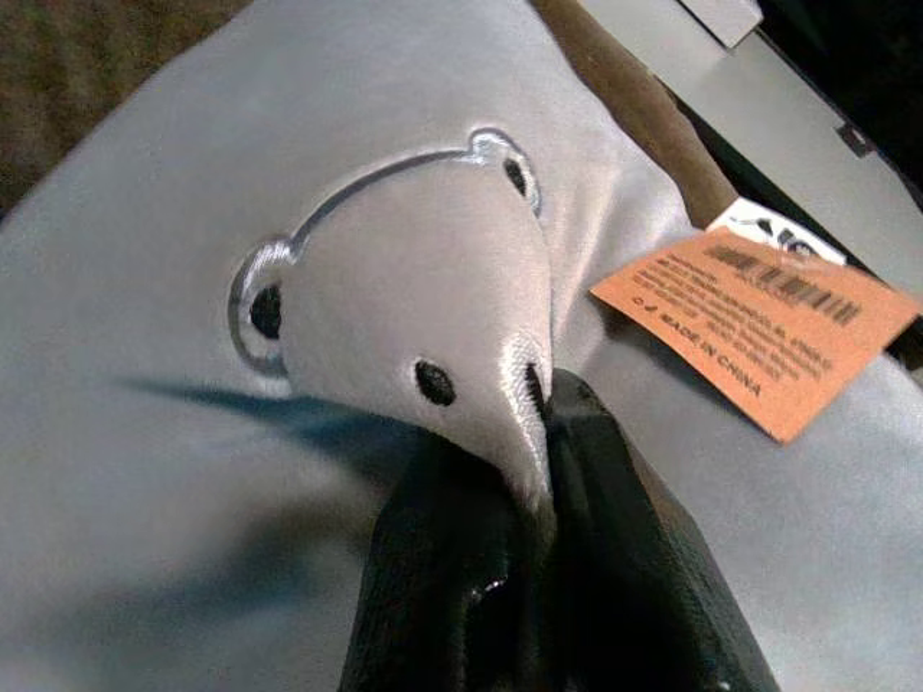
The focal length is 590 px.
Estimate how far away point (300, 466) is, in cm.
8.8
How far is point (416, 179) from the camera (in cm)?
7.8
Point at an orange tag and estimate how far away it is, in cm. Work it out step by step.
Pixel: (750, 330)
Edges: (681, 241), (854, 378)
Span in the image = sqrt((854 - 681)^2 + (378 - 241)^2) = 221 px
Actual span ≈ 4.6 cm
Depth = focal length * actual span / span in the image = 590 * 4.6 / 221 = 12.3 cm
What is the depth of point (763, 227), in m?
0.142
